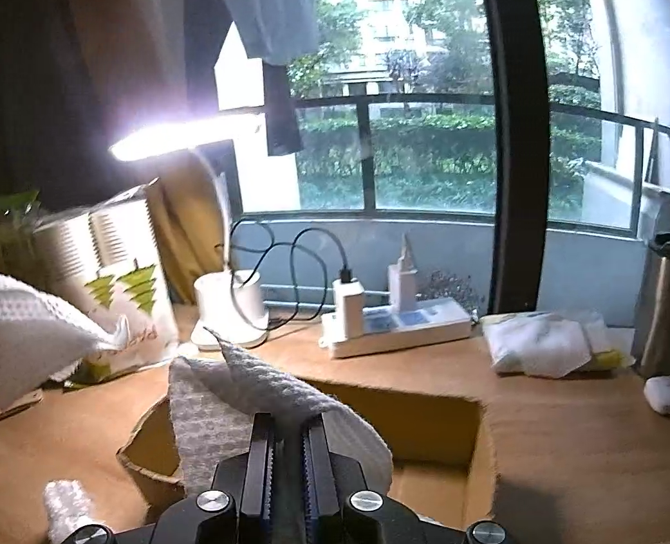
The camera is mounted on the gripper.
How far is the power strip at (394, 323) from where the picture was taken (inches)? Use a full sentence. Measured from the camera, the power strip at (394, 323) is 19.3 inches away.
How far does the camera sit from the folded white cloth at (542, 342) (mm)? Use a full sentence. In this image, the depth of the folded white cloth at (542, 342) is roughly 414 millimeters.
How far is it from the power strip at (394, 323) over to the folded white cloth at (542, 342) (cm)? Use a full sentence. The power strip at (394, 323) and the folded white cloth at (542, 342) sit about 18.7 centimeters from each other.
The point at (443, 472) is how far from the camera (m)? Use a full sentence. The depth of the point at (443, 472) is 0.290 meters.
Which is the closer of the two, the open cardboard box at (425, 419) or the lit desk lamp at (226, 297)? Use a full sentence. Measured from the camera, the closer of the open cardboard box at (425, 419) and the lit desk lamp at (226, 297) is the open cardboard box.
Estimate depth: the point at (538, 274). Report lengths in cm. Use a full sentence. Measured from the camera, the point at (538, 274) is 55.2 centimeters away.
